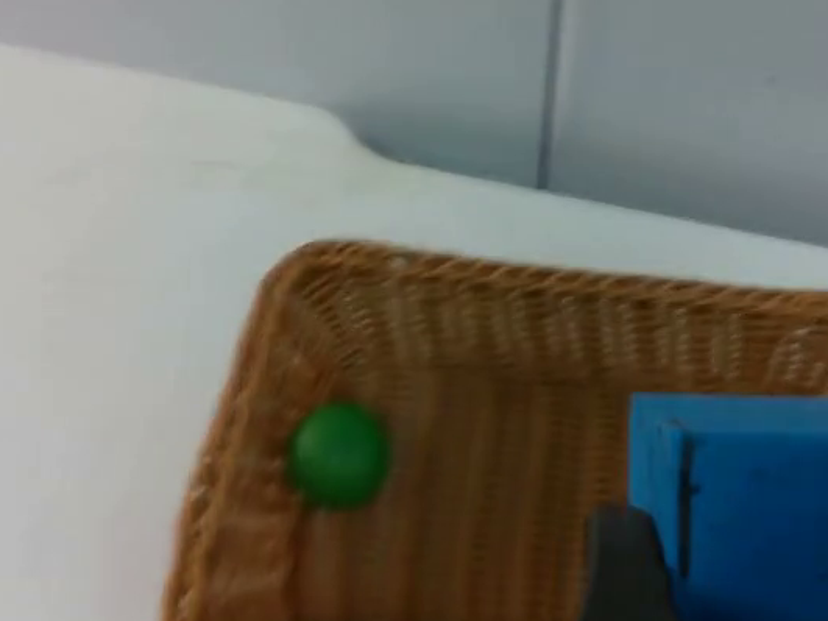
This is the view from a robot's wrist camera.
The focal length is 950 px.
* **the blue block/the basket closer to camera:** The blue block
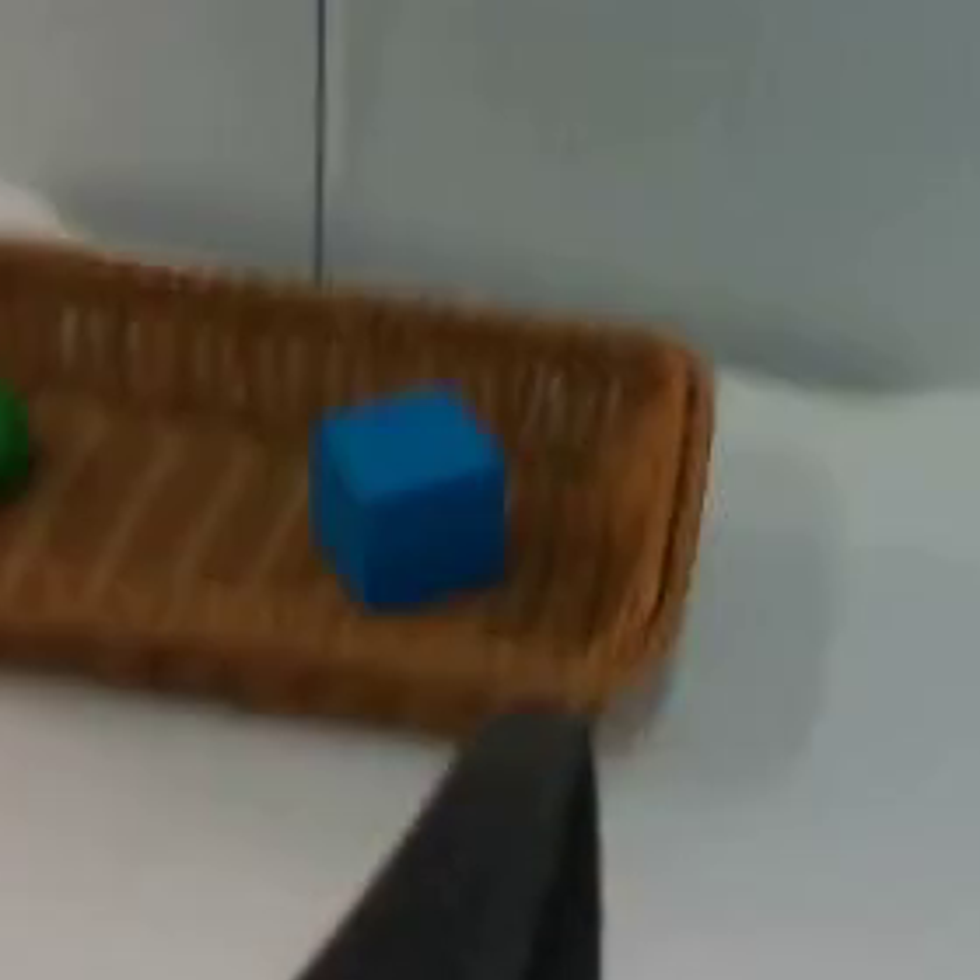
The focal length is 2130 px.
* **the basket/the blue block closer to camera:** The blue block
